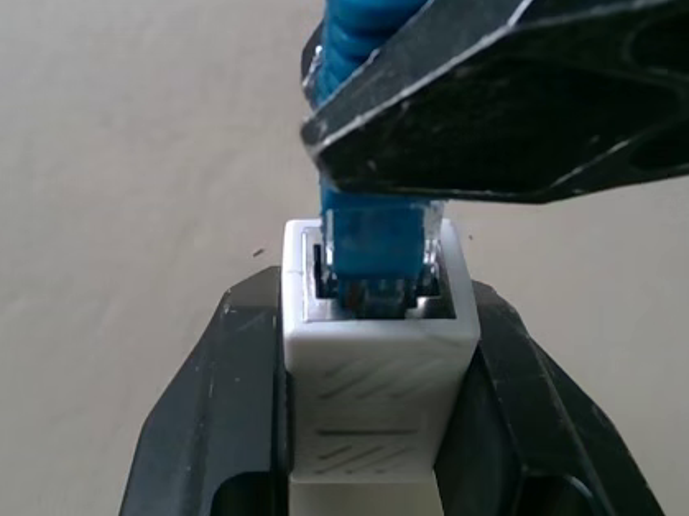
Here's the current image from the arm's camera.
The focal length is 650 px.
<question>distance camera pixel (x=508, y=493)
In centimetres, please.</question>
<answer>6.2 cm</answer>
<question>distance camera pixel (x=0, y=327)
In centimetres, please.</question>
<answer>9.0 cm</answer>
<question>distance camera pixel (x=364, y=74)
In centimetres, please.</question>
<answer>5.7 cm</answer>
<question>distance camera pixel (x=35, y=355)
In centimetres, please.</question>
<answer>8.9 cm</answer>
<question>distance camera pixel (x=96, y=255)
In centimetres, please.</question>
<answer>9.5 cm</answer>
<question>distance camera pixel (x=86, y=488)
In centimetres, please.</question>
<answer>8.5 cm</answer>
